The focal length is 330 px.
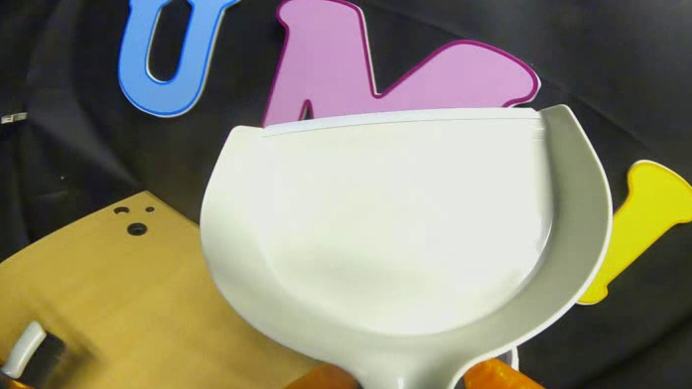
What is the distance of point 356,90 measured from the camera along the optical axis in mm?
308

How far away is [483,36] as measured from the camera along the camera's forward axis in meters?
0.24

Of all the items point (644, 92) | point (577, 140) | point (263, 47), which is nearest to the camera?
point (577, 140)

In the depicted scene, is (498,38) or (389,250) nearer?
(389,250)

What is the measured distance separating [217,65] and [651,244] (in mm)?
591

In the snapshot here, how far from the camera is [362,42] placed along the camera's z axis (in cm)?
28.3

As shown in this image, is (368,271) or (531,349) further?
(531,349)

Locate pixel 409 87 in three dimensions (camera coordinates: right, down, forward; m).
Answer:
(0.058, -0.118, 0.288)

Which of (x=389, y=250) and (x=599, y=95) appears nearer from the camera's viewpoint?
(x=389, y=250)

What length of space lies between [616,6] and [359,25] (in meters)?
0.26

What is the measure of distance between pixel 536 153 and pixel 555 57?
170mm

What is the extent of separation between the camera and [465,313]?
12.3 centimetres

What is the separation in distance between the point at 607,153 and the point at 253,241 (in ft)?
1.06

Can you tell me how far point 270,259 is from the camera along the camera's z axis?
154 millimetres

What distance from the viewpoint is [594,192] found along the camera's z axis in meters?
0.11

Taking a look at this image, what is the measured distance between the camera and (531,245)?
0.12 meters

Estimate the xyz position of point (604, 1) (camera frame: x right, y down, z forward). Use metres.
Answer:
(0.226, -0.217, 0.167)

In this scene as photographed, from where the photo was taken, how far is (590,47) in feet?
0.65

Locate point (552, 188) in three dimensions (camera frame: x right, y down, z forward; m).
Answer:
(0.100, -0.004, 0.132)

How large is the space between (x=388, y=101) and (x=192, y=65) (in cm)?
29.1

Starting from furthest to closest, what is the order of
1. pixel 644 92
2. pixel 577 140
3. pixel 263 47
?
pixel 263 47, pixel 644 92, pixel 577 140

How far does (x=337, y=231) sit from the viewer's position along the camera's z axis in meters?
0.15

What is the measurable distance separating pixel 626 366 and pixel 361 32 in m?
0.67
